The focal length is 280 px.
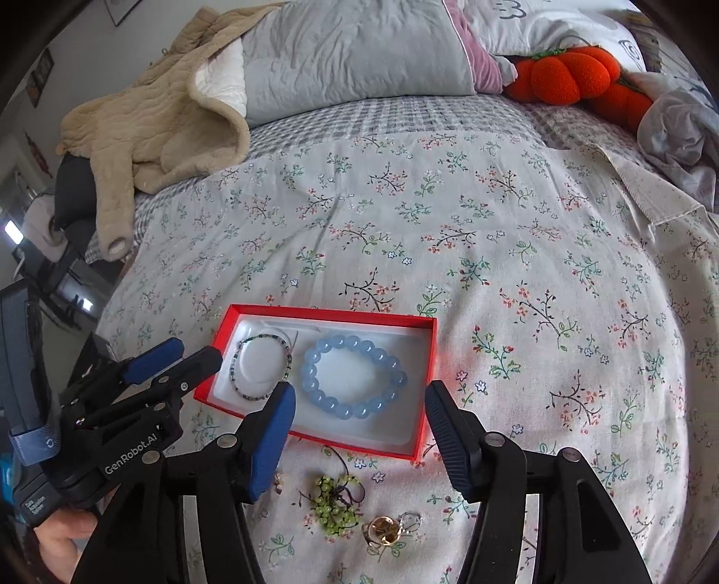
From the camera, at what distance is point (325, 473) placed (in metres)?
0.191

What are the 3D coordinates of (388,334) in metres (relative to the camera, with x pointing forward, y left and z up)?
(0.194, -0.020, -0.013)

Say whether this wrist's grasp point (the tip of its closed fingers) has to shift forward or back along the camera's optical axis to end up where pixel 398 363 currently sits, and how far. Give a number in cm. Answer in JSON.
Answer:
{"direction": "forward", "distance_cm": 5.3}

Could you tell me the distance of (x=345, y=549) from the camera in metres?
0.153

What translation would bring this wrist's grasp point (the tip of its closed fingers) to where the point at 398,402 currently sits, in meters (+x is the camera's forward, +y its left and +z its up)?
(0.041, -0.023, -0.018)

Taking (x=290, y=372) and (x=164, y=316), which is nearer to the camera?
(x=290, y=372)

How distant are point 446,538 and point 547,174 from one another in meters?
0.434

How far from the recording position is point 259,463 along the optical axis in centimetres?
7.0

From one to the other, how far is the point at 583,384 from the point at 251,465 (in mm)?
236

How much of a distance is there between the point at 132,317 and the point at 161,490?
18.36 inches

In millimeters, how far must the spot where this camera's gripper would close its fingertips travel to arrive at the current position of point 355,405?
51

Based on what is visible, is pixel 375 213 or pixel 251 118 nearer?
pixel 375 213

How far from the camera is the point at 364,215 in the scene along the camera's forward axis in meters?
0.336

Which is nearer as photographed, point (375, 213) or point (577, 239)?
point (577, 239)

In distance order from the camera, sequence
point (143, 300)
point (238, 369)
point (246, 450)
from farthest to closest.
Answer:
point (143, 300) → point (238, 369) → point (246, 450)

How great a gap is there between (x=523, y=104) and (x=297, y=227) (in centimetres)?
64.4

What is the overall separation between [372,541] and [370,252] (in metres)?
0.268

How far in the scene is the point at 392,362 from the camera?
0.183m

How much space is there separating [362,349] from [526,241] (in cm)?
20.8

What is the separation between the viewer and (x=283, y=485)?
19.0 cm

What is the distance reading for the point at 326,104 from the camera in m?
0.538

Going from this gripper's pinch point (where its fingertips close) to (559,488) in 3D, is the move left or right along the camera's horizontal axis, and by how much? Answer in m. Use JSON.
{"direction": "right", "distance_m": 0.053}

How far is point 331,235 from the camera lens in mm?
319

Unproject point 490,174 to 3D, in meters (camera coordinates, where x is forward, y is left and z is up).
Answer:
(0.310, -0.177, 0.193)

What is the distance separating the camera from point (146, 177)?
663 millimetres

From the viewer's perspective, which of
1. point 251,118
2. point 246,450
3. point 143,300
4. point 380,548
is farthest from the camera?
point 251,118

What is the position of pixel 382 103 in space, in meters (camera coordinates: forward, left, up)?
(0.507, -0.052, 0.500)
